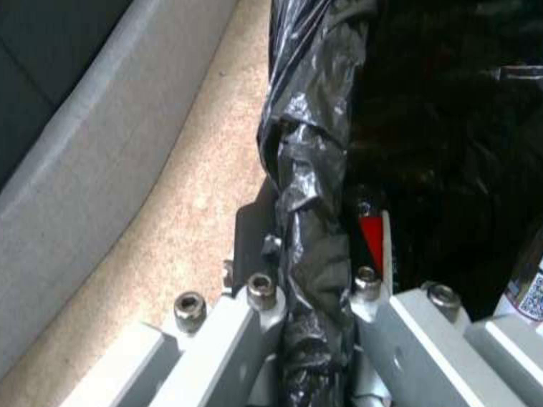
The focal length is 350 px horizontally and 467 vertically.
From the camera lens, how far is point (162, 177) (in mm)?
612

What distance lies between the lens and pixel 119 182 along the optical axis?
1.766ft

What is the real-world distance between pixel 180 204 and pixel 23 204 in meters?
0.23

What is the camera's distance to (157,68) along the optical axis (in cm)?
55.9

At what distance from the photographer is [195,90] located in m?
0.66

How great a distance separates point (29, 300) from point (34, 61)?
10.51 inches

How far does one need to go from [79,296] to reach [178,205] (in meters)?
0.20

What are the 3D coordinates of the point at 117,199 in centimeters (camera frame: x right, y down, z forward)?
(-24.9, -0.5, 54.7)

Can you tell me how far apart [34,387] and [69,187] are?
0.810 ft

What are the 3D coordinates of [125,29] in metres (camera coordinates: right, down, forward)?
(-0.214, -0.192, 0.499)

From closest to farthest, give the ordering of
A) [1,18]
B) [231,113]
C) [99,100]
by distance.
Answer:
[1,18] → [99,100] → [231,113]

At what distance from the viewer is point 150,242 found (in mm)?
566

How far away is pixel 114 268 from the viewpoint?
1.848 ft

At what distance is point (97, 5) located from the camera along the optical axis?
469 millimetres

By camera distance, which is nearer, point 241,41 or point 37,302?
point 37,302

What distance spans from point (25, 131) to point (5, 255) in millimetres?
131

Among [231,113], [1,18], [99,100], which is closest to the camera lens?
[1,18]

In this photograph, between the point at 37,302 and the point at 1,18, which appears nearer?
the point at 1,18

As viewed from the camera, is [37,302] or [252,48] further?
[252,48]

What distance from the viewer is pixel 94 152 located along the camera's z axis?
0.49 meters

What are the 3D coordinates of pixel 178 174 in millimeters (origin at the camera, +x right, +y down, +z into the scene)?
(-165, -39, 611)

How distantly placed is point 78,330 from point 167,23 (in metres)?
0.40

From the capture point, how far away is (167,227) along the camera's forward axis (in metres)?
0.57
